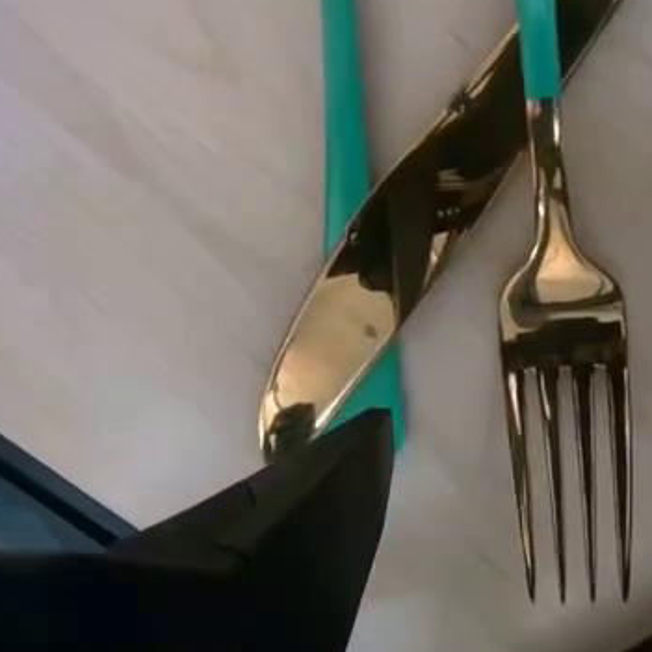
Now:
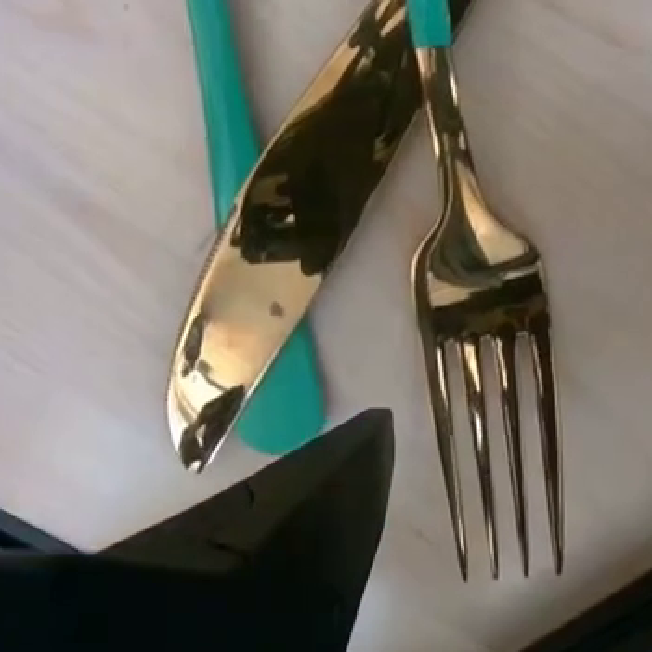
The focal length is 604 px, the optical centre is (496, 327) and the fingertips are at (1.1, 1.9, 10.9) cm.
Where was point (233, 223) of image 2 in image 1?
[335, 254]
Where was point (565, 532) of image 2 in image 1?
[632, 562]
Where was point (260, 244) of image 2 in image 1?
[362, 272]
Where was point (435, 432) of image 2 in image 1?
[510, 458]
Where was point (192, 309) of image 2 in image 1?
[290, 330]
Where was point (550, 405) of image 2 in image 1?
[622, 439]
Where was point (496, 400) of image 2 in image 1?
[570, 430]
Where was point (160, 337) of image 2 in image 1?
[263, 352]
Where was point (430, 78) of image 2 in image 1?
[534, 121]
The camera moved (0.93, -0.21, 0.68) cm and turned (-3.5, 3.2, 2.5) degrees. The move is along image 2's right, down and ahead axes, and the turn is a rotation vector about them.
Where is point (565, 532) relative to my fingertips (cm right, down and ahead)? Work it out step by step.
In image 1: (632, 562)
Lens distortion: small
Without the rotation = (632, 562) rotated by (3.5, -3.2, -2.5) degrees = (603, 513)
Disparity in x = 603 - 565 = 38 px
Pixels from centre = 603 - 496 = 107 px
Depth = (focal length × move right - pixels from centre × move ahead) / disparity = (604 × 0.93 - 107 × 0.68) / 38 = (561.72 - 72.76) / 38 = 488.96 / 38 = 12.9 cm
Right of the camera = (x - centre x) × depth / focal length = (565 - 496) × 12.9 / 604 = 1.5 cm
Down from the camera = (y - centre y) × depth / focal length = (532 - 327) × 12.9 / 604 = 4.4 cm
Offset = (right, down, depth) - fingertips = (1.5, 4.4, 12.9) - (1.1, 1.9, 10.9) = (0.4, 2.5, 2.0) cm
Is that point where the fingertips would close? no
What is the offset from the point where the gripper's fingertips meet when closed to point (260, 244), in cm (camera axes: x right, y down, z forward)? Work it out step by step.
In image 1: (362, 272)
Lens distortion: small
Without the rotation = (362, 272) rotated by (3.5, -3.2, -2.5) degrees = (322, 240)
Disparity in x = 322 - 260 = 62 px
Pixels from centre = 322 - 496 = -174 px
Depth = (focal length × move right - pixels from centre × move ahead) / disparity = (604 × 0.93 - (-174) × 0.68) / 62 = (561.72 - (-118.32)) / 62 = 680.04 / 62 = 11.0 cm
Right of the camera = (x - centre x) × depth / focal length = (260 - 496) × 11.0 / 604 = -4.3 cm
Down from the camera = (y - centre y) × depth / focal length = (244 - 327) × 11.0 / 604 = -1.5 cm
Offset = (right, down, depth) - fingertips = (-4.3, -1.5, 11.0) - (1.1, 1.9, 10.9) = (-5.4, -3.4, 0.1) cm
Is that point where the fingertips would close? no
